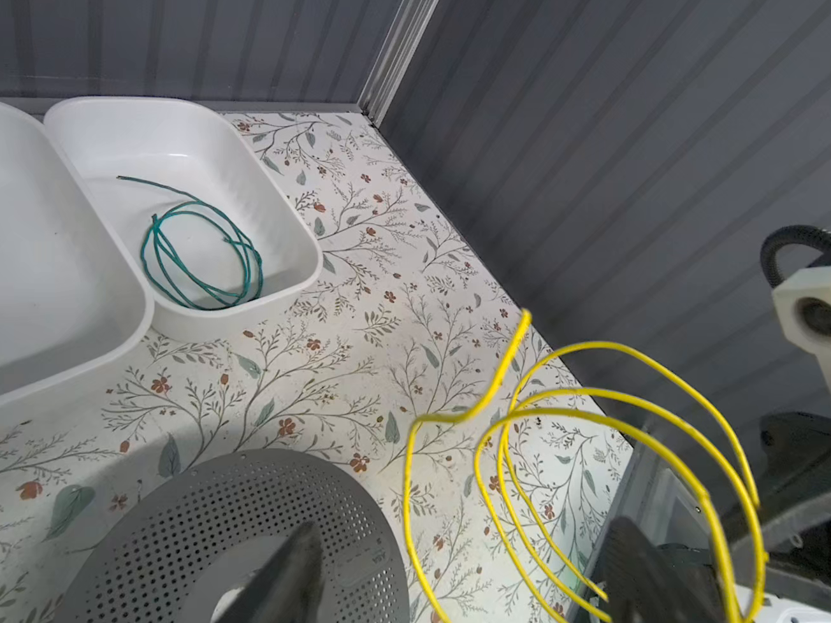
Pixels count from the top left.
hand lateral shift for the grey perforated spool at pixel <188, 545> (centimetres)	left 16.4
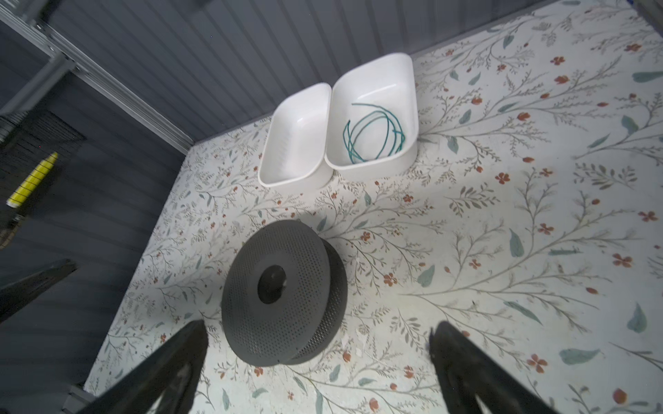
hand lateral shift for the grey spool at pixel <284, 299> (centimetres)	left 4.8
